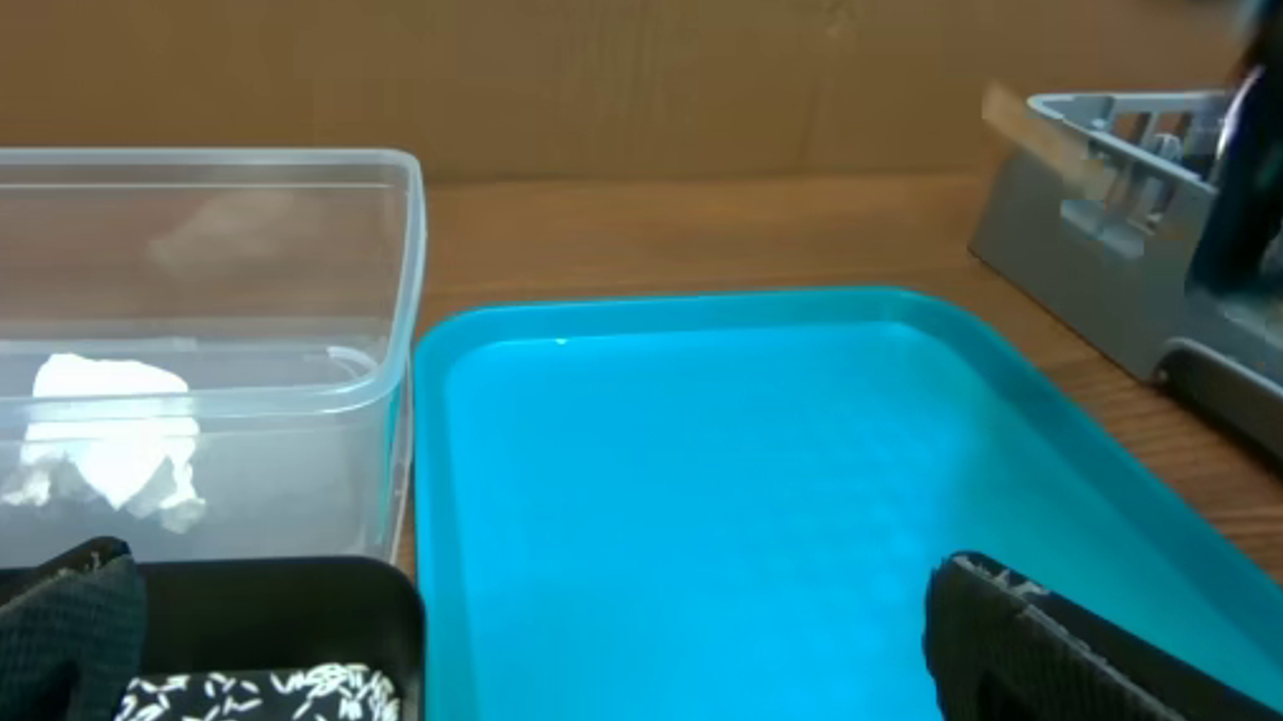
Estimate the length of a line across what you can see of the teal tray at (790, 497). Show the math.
True size ≈ 31.4 cm
Edge pixels: (418, 517), (1200, 517)
Apparent size = 1200 - 418 = 782 px
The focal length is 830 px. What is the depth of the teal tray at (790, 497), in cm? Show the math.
Depth = focal length * true size / apparent size = 830 * 31.4 / 782 = 33.3 cm
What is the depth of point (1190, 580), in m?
0.31
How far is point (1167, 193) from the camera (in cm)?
41.3
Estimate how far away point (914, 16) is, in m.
0.59
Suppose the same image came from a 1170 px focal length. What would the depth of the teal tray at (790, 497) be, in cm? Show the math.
Depth = focal length * true size / apparent size = 1170 * 31.4 / 782 = 47.0 cm
